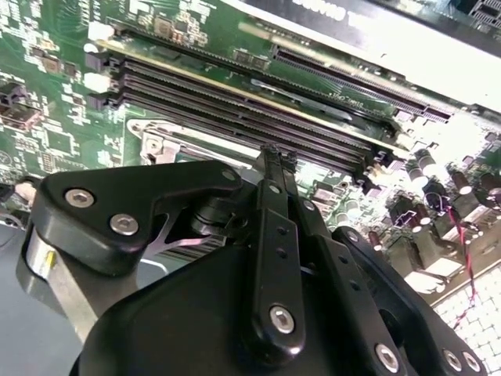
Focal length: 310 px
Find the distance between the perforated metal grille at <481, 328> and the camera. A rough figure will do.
The perforated metal grille at <481, 328> sits about 168 mm away.
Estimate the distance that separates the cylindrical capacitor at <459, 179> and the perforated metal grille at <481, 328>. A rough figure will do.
Best guess: 82 mm.
